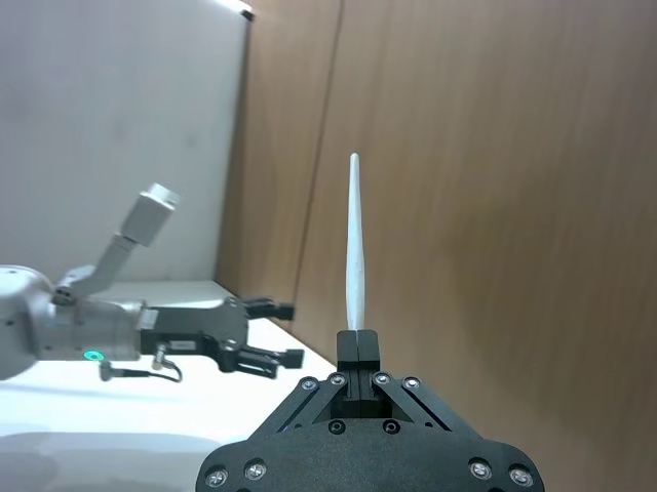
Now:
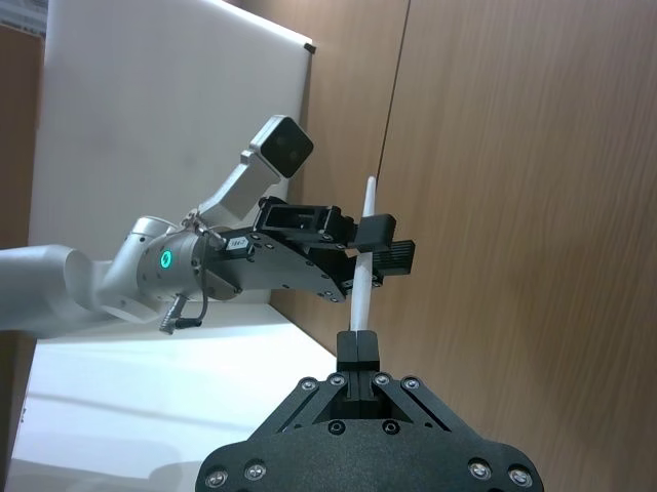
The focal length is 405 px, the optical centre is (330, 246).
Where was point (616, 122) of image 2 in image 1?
[535, 93]
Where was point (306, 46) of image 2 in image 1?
[244, 13]
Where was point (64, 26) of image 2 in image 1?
out of view
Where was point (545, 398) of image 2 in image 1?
[474, 351]
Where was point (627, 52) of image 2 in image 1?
[544, 27]
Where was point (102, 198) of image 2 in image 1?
[22, 170]
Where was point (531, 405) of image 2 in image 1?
[461, 359]
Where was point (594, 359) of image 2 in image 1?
[515, 312]
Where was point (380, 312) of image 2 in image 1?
[323, 281]
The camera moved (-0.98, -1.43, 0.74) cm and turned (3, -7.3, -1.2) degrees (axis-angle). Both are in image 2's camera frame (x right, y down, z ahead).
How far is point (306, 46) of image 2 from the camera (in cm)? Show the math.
Match in image 1: (244, 13)
Lens distortion: small
Corrected for the turn = (244, 13) rotated by (-3, 7.3, 1.2) degrees = (303, 43)
Parallax in x = 303 - 306 = -3 px, too small to triangulate
Estimated depth ≈ 99.1 cm
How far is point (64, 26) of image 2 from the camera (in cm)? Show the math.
Match in image 1: out of view, so can't triangulate
Estimated depth ≈ 73.9 cm
